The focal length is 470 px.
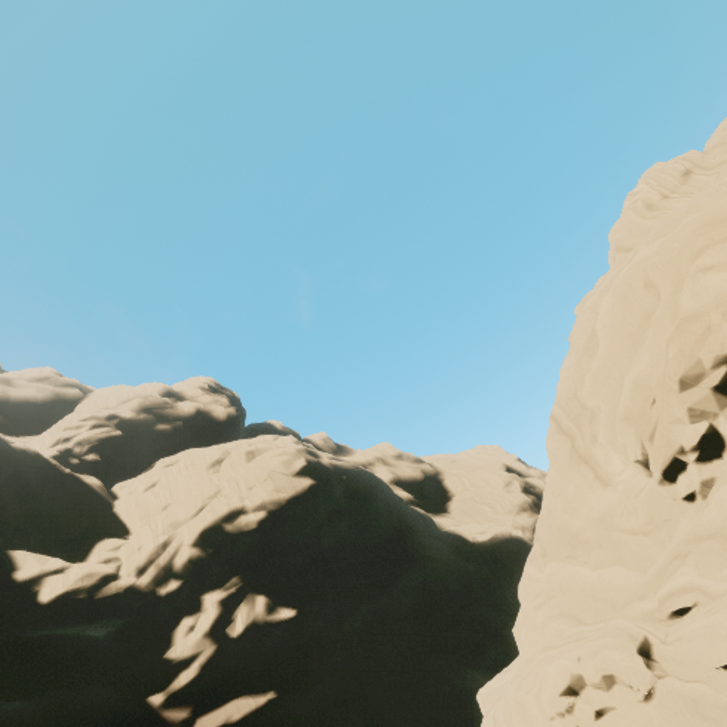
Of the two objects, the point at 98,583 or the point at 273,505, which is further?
the point at 273,505

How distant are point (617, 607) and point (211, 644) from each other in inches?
1252

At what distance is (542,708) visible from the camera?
60.8ft

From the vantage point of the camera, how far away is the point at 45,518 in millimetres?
46857

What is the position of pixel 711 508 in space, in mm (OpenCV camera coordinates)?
(13097, 5572, 19031)

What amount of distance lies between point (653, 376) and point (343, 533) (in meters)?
39.8

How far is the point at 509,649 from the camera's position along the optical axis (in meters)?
52.6

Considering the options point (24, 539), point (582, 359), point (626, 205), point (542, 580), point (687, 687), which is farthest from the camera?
point (24, 539)

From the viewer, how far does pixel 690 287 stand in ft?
67.4

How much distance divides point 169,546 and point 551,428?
35.1 m

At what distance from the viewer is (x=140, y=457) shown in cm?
6199

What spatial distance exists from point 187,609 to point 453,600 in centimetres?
3103

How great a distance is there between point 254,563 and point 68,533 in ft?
68.1

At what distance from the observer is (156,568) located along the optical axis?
135 ft

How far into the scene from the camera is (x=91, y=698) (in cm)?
3059

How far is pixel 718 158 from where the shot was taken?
1422 inches

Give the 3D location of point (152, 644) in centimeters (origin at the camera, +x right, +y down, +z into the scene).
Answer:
(-1765, 2343, 3736)

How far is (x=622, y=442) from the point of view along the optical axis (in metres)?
22.2

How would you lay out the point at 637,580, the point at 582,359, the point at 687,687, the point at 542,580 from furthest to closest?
the point at 582,359 → the point at 542,580 → the point at 637,580 → the point at 687,687

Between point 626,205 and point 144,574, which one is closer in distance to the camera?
point 626,205

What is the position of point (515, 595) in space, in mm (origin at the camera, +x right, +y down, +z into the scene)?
(20409, 31921, 65761)

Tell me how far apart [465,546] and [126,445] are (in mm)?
48199

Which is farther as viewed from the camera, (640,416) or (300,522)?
(300,522)
